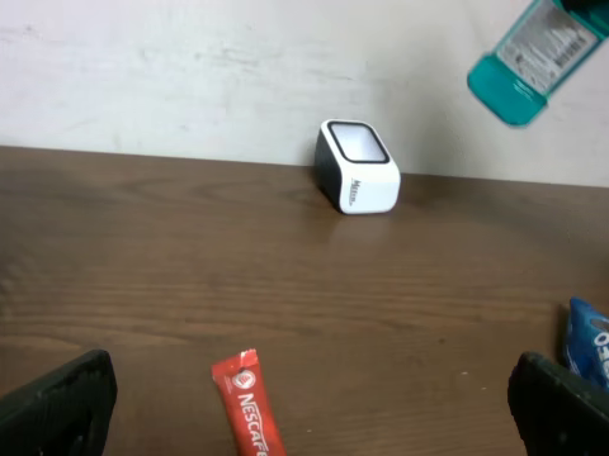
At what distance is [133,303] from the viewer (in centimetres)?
34.0

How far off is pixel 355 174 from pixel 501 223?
25.1cm

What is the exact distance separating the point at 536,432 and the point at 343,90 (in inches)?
22.44

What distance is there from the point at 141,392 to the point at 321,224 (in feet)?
0.941

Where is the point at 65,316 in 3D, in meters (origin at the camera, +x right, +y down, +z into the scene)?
(-0.183, 0.068, 0.316)

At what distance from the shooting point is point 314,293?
39.1cm

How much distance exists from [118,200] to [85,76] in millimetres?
178

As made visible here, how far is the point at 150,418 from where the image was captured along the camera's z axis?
25.8 centimetres

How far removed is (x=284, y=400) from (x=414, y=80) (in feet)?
1.665

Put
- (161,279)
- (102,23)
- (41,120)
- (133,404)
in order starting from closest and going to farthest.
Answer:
(133,404)
(161,279)
(102,23)
(41,120)

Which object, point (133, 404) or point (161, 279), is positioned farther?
point (161, 279)

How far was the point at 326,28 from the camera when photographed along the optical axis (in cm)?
55.1

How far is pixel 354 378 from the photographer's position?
1.029ft

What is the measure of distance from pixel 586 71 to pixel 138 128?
714mm

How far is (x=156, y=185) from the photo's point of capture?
0.515 m

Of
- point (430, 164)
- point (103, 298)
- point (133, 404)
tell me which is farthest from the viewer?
point (430, 164)

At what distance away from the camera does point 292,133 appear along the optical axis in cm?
61.8

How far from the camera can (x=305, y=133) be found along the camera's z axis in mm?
622

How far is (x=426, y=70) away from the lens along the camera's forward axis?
61.1cm

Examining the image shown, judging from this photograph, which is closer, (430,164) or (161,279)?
(161,279)

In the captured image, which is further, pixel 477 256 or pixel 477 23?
pixel 477 23

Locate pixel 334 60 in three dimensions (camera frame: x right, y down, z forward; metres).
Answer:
(0.042, -0.235, 0.574)

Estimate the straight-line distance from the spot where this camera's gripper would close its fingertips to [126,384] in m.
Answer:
0.228

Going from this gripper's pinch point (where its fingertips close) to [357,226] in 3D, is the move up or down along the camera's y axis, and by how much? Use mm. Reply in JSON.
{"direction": "up", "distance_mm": 36}

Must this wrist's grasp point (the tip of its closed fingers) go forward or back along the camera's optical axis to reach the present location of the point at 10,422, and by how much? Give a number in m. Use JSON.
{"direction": "back", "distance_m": 0.028}

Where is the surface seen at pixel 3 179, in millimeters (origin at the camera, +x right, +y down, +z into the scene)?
(-341, -55, 466)

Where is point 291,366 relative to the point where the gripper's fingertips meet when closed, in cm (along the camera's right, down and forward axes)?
(-1.0, 7.2, 21.8)
